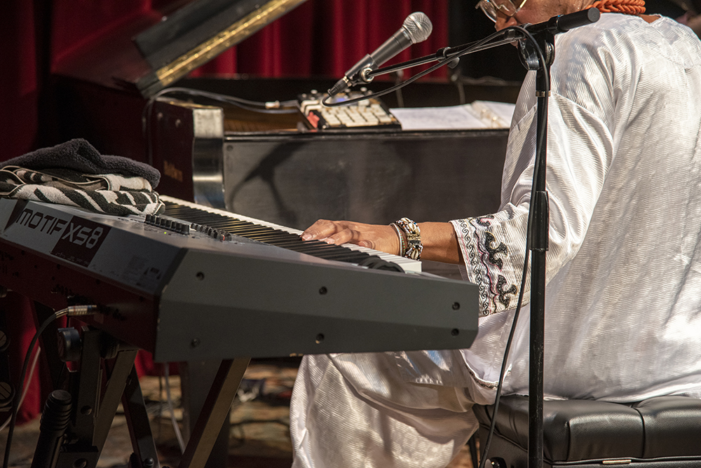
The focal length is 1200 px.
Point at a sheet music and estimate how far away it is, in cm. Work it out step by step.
Pixel: (456, 116)
Edge pixels: (395, 116), (512, 113)
Apparent size = √((512 − 395)² + (116 − 113)²) = 117 px
Actual size ≈ 36.0 cm
Distance from the camera = focal length × actual size / apparent size = 1200 × 36.0 / 117 = 369.2 cm
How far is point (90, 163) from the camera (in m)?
2.356
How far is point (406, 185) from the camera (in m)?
3.377
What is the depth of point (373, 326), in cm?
181.5
